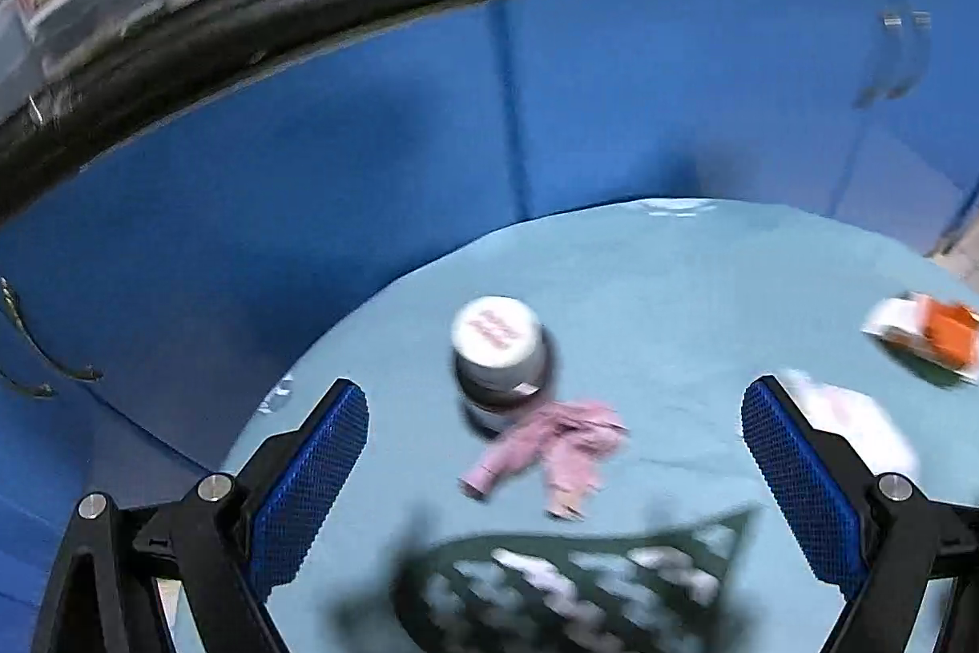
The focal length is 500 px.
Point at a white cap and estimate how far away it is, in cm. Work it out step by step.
Location: (495, 332)
Opposite edges: (491, 297), (503, 390)
Span in pixels = √((503 − 491)² + (390 − 297)²) = 94 px
Real span ≈ 3.6 cm
Distance from the camera = focal length × real span / span in pixels = 500 × 3.6 / 94 = 19.1 cm
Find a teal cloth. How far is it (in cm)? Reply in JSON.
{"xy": [668, 303], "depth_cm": 26.6}
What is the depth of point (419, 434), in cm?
22.3
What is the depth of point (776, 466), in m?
0.091
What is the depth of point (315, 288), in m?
0.285
